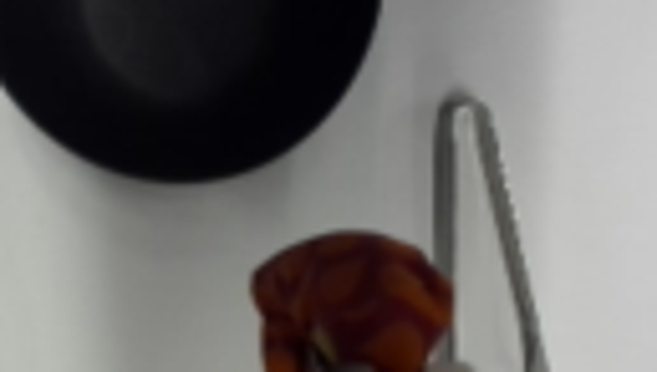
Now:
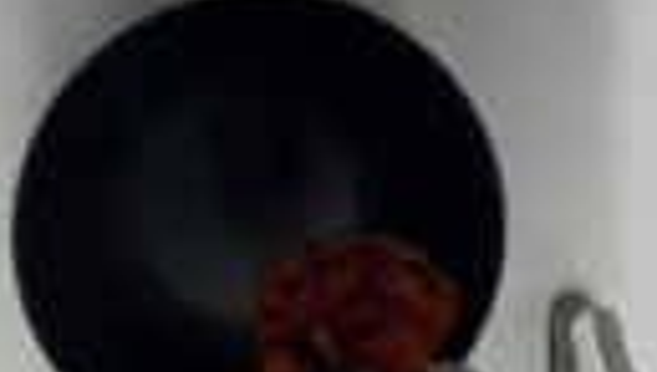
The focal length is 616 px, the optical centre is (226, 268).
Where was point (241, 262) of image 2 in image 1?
[165, 36]
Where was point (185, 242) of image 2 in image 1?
[116, 11]
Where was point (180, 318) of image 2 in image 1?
[107, 81]
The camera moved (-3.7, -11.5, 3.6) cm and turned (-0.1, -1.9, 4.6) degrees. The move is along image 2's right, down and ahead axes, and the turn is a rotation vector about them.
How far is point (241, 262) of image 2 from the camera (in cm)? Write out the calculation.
Same point in image 1: (165, 36)
Lens distortion: small
Without the rotation = (165, 36) rotated by (0.1, 1.9, -4.6) degrees = (167, 40)
Shift in y = 40 - 262 = -222 px
Pixels from centre = 40 - 268 = -228 px
Depth = (focal length * move down - pixels from centre * move ahead) / shift = (616 * (-11.5) - (-228) * 3.6) / (-222) = (-7084 - (-820.8)) / (-222) = -6263.2 / (-222) = 28.2 cm
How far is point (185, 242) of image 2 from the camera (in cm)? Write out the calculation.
Same point in image 1: (116, 11)
Lens distortion: small
Without the rotation = (116, 11) rotated by (0.1, 1.9, -4.6) degrees = (117, 20)
Shift in y = 20 - 242 = -222 px
Pixels from centre = 20 - 268 = -248 px
Depth = (focal length * move down - pixels from centre * move ahead) / shift = (616 * (-11.5) - (-248) * 3.6) / (-222) = (-7084 - (-892.8)) / (-222) = -6191.2 / (-222) = 27.9 cm
